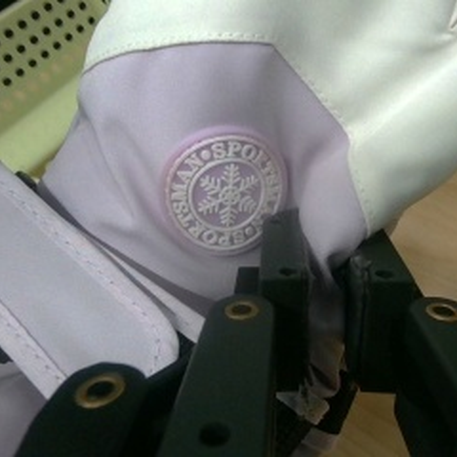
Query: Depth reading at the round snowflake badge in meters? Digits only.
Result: 0.084
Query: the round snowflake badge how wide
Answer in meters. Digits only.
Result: 0.021
